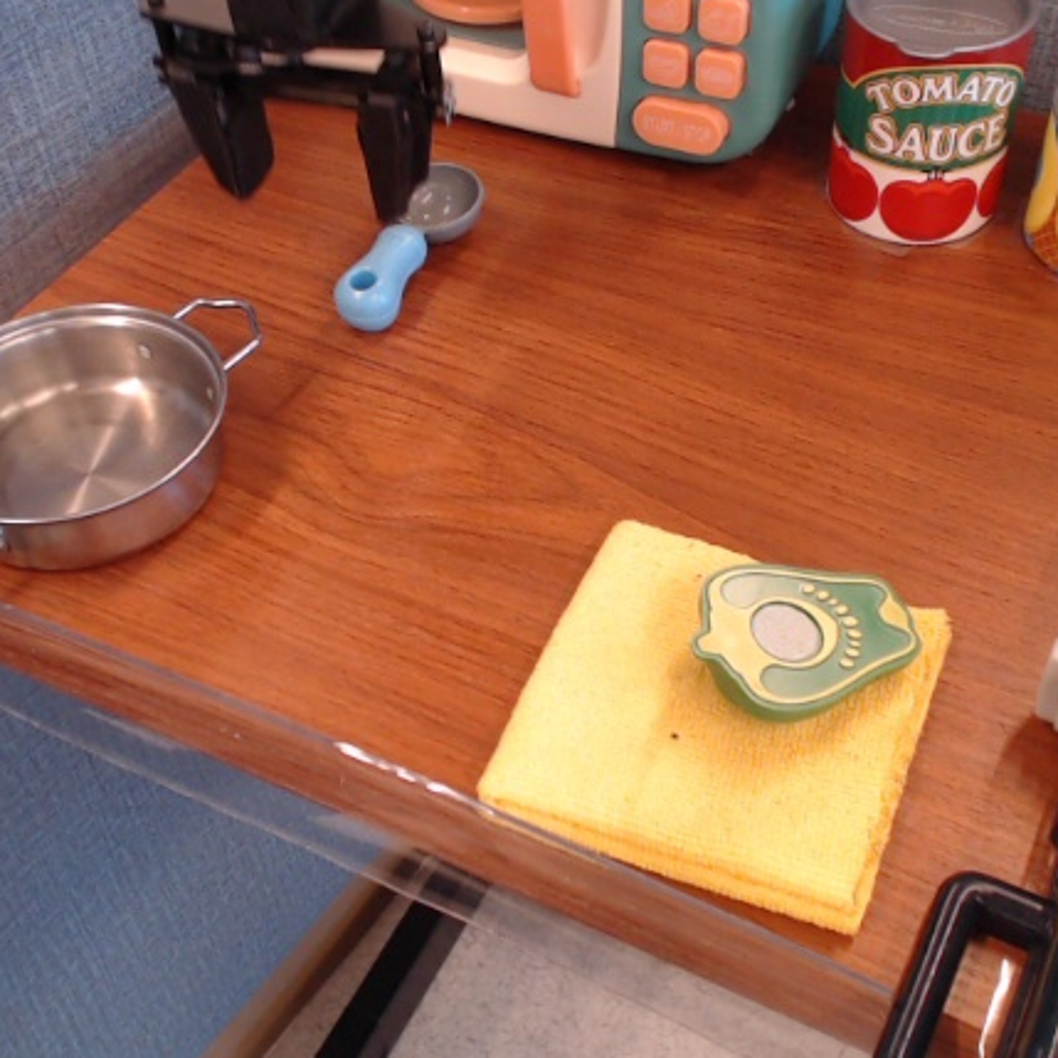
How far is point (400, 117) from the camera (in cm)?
46.8
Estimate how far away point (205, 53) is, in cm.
48.4
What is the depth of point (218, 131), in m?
0.494
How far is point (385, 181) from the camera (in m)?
0.489
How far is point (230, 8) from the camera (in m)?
0.460
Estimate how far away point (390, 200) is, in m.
0.496
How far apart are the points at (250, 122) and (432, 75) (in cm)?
8.2
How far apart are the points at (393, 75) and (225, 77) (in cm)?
6.2
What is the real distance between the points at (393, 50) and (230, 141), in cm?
7.7
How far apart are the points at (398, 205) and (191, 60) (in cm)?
8.0
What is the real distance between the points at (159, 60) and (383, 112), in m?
0.084
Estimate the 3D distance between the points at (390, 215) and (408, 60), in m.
0.054
